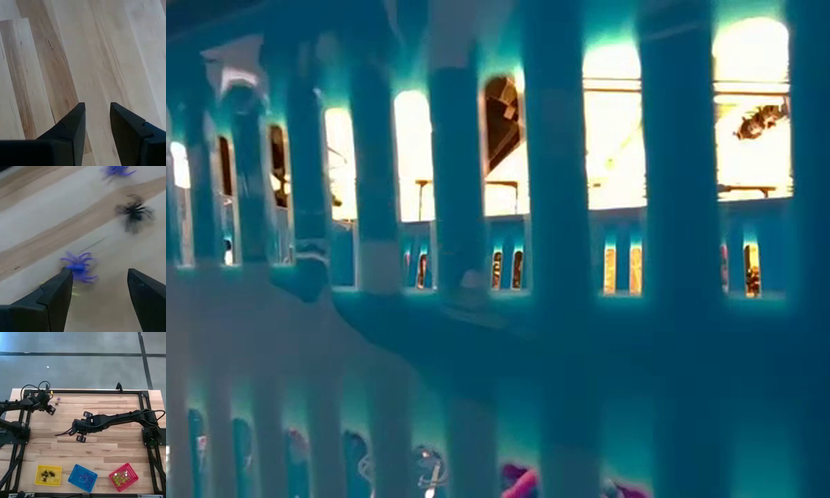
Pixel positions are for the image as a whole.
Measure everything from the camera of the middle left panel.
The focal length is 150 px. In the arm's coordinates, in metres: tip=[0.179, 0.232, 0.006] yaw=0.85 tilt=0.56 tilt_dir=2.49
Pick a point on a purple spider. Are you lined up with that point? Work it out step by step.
Purple spider: at (79, 265)
Where the gripper would land: (101, 276)
Gap right in the picture ≈ -0.018 m
Gap up in the picture ≈ 0.010 m
Picture right, in the arm's axes = (cos(yaw), sin(yaw)) = (cos(0.85), sin(0.85)) = (0.660, 0.751)
Picture up, in the arm's axes = (-sin(yaw), cos(yaw)) = (-0.751, 0.660)
Move = gap right × picture right + gap up × picture up = -0.018 × (0.660, 0.751) + 0.010 × (-0.751, 0.660) = (-0.019, -0.007) m
Goal = tip + move = (0.179, 0.232) + (-0.019, -0.007) = (0.160, 0.225) m
Distance to move = √((-0.019)² + (-0.007)²) = 0.02025 m
Lined up (within 0.02 m)? 0.02025 ≥ 0.02, so no
